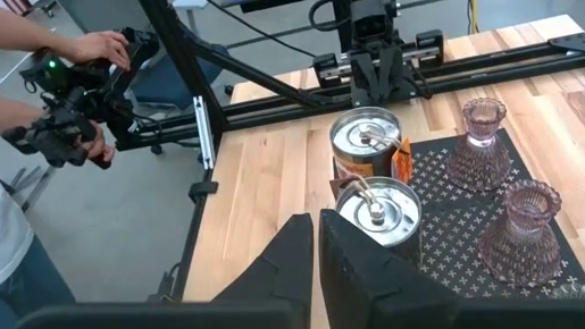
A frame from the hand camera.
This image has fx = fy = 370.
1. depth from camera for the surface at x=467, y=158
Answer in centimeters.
41.6 cm.
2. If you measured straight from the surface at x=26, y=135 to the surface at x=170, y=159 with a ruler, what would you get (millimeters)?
1611 mm.
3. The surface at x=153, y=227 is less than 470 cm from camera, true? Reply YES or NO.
YES.
